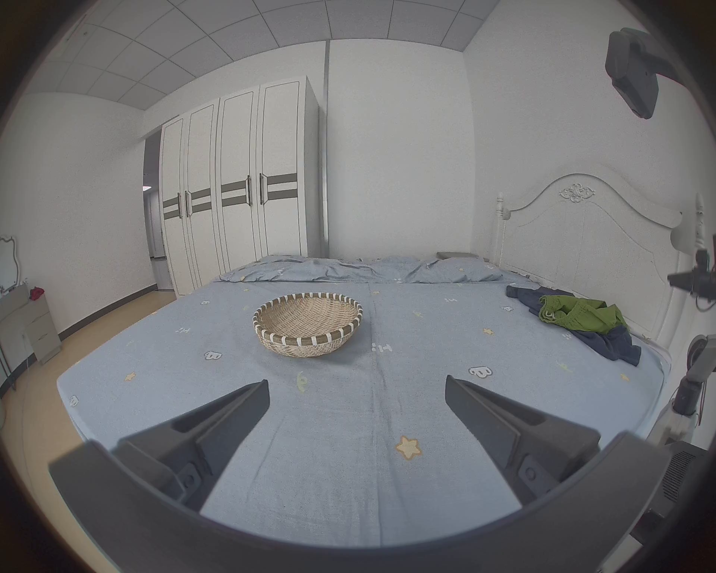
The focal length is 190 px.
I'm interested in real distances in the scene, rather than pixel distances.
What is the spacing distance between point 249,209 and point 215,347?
1290mm

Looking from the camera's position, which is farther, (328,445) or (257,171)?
(257,171)

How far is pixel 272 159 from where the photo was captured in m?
1.222

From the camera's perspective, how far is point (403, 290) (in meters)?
0.827

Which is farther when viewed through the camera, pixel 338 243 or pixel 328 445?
pixel 338 243

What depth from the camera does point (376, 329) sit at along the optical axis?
52.7 centimetres

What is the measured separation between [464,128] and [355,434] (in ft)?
8.191

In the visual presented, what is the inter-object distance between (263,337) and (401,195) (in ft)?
6.049

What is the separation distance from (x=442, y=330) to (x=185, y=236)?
6.968 ft

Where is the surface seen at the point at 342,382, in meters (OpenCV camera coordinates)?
(-0.029, 0.181, 0.343)

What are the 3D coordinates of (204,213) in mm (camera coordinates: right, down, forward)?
(-1328, -628, 1335)

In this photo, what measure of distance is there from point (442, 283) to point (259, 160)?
1538mm

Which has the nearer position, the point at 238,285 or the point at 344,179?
the point at 238,285

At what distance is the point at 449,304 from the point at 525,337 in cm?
29.3

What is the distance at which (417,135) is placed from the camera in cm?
157.7

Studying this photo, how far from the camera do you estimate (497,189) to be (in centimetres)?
131.4

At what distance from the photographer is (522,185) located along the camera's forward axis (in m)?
0.993

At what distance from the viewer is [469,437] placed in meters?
0.218

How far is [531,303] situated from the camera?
63.0 centimetres

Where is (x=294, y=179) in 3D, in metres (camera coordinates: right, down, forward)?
(-0.472, -0.792, 1.277)

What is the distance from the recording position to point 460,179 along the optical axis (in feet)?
5.574

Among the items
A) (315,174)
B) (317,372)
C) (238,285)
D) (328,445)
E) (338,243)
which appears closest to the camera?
(328,445)

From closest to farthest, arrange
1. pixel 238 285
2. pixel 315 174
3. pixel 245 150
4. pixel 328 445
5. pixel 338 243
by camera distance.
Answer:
pixel 328 445, pixel 238 285, pixel 245 150, pixel 315 174, pixel 338 243
